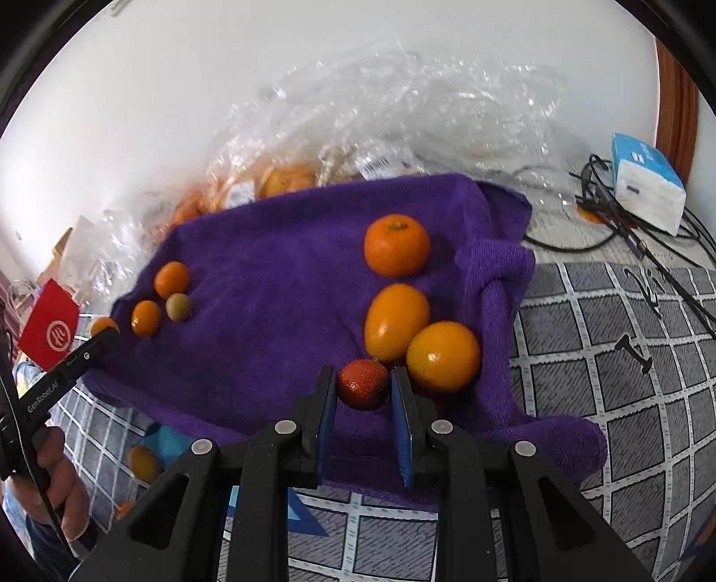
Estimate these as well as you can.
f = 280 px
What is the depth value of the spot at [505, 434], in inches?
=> 3.1
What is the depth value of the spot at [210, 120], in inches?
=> 12.2
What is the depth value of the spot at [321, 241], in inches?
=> 8.9
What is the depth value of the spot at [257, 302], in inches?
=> 7.9
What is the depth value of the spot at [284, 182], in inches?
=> 11.0
